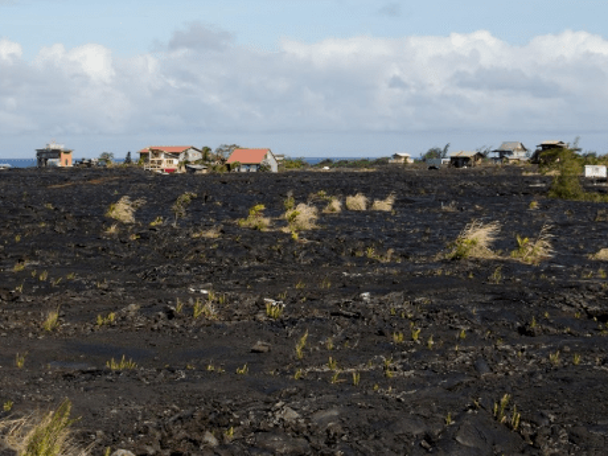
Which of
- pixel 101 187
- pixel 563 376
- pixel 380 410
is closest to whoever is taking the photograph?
pixel 380 410

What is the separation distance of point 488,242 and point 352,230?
5547mm

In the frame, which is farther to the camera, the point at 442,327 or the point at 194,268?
the point at 194,268

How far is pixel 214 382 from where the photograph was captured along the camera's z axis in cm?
1027

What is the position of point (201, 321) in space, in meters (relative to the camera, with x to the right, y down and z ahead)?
(-1.66, 1.52, 14.41)

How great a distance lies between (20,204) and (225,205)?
9.11 meters

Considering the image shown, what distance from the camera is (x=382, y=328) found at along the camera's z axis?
13.9 metres

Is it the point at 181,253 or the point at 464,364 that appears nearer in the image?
the point at 464,364

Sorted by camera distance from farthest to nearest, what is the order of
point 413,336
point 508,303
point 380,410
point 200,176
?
point 200,176, point 508,303, point 413,336, point 380,410

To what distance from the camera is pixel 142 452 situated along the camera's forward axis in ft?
25.4

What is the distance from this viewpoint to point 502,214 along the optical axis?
36990mm

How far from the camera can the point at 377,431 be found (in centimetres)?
858

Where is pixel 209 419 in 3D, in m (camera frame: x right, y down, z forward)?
(-0.92, 1.86, 8.63)

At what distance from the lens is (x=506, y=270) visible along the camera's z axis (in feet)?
66.9

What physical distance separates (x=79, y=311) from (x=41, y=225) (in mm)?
13815

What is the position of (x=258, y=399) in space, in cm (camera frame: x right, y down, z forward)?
(-48, 182, 944)

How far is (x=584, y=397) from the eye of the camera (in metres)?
9.87

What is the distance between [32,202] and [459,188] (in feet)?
88.4

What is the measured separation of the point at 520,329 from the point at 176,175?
6154 centimetres

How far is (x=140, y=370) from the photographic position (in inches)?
429

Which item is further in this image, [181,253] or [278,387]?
[181,253]

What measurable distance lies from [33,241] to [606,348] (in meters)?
16.6

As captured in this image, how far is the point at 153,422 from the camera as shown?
8.49 m
